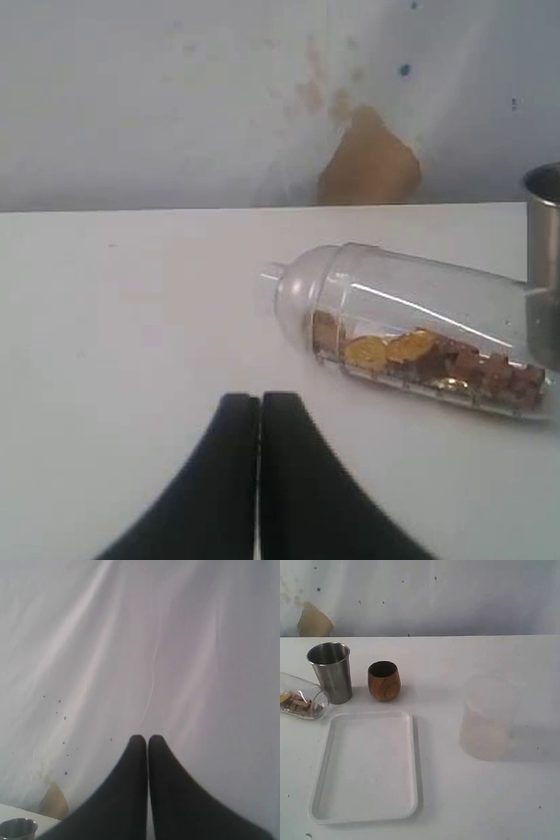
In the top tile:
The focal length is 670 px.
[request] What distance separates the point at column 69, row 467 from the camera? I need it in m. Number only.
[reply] 0.379
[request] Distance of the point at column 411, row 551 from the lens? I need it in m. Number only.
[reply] 0.073
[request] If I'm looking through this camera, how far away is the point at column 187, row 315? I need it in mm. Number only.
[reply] 521
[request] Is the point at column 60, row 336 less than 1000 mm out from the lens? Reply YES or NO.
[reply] YES
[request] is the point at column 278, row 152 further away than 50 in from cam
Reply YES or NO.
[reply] NO
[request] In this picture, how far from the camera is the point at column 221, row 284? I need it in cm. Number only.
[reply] 56.4
